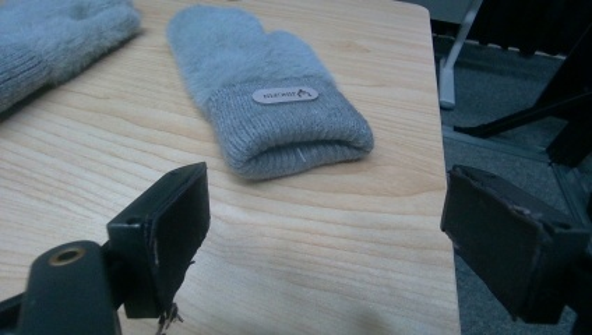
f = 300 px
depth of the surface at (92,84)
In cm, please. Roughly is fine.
22 centimeters.
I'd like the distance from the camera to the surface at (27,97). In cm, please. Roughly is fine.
20 centimeters.
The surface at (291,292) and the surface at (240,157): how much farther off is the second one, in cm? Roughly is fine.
2 centimeters.
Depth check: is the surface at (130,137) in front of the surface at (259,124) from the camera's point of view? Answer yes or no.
No.
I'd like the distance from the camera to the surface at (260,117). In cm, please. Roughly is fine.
15 centimeters.
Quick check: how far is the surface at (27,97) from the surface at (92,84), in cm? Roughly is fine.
4 centimeters.
